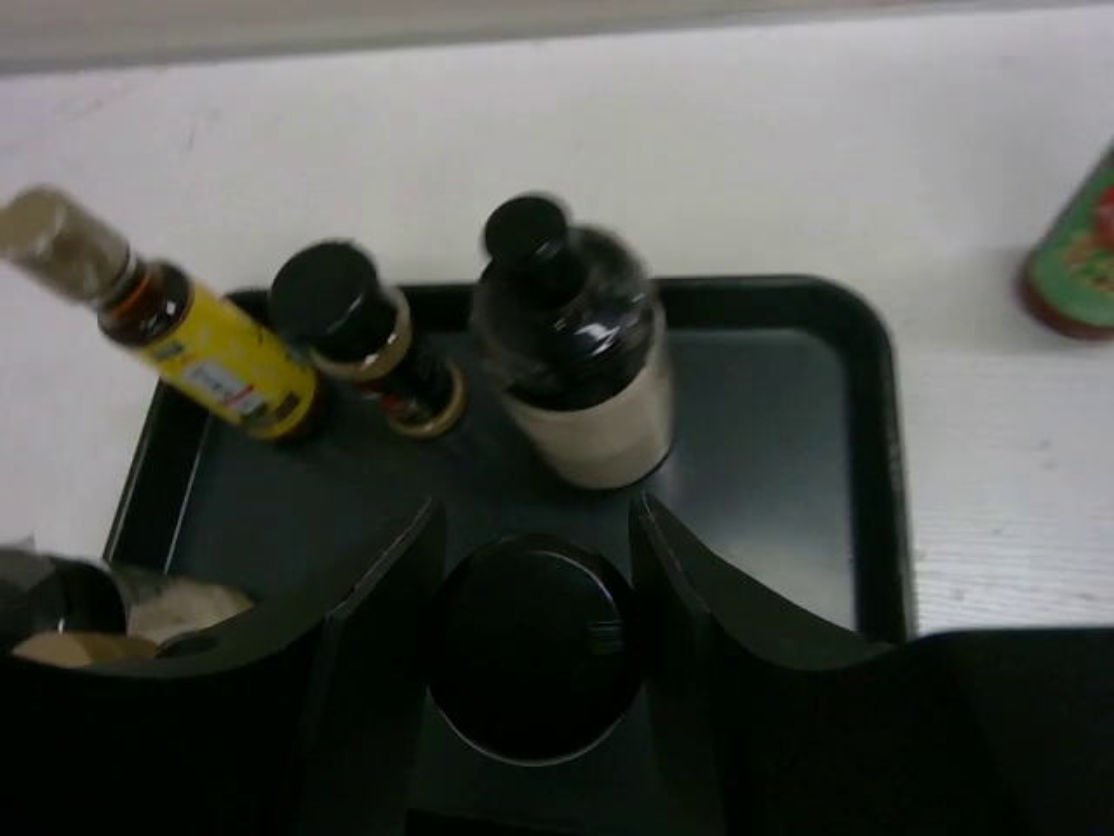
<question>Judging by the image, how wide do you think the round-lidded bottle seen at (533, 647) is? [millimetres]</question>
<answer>35</answer>
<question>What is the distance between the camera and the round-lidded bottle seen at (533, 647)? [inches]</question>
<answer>4.4</answer>
